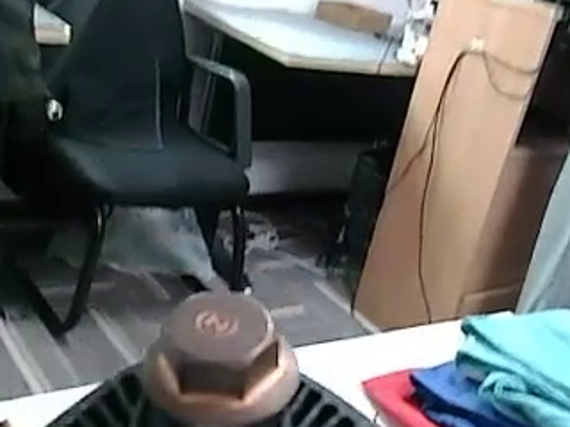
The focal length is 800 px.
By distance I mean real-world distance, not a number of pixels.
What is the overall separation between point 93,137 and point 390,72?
763mm

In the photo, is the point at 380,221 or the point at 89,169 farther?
the point at 380,221

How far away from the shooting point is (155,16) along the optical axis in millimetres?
1970

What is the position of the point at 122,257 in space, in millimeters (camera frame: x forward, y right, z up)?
(2158, -441, -118)

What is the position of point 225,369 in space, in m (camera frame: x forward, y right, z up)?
(0.117, -0.009, -0.023)

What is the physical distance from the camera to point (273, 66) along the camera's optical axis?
243.3 centimetres

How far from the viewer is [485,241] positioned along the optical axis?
6.356 feet

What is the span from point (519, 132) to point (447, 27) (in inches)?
11.92

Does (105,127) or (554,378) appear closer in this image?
(554,378)

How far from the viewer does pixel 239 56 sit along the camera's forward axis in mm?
2363

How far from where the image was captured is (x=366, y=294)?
2.239 m

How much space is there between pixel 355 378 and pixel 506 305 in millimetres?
1555

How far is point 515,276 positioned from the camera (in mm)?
2064

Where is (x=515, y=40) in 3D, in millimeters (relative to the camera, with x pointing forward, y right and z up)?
(1799, 505, 380)

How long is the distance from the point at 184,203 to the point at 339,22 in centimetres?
90.0

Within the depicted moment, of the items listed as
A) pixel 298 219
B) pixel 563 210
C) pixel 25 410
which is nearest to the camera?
pixel 25 410

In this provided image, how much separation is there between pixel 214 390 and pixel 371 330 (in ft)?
6.884

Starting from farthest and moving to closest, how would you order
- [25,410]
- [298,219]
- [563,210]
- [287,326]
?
[298,219]
[287,326]
[563,210]
[25,410]

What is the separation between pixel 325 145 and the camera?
2.705 meters

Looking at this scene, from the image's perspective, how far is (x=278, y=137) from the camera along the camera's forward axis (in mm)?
2574

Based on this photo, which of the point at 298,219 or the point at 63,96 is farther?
the point at 298,219

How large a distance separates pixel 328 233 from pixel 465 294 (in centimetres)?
76.8

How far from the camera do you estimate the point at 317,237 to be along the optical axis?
103.61 inches
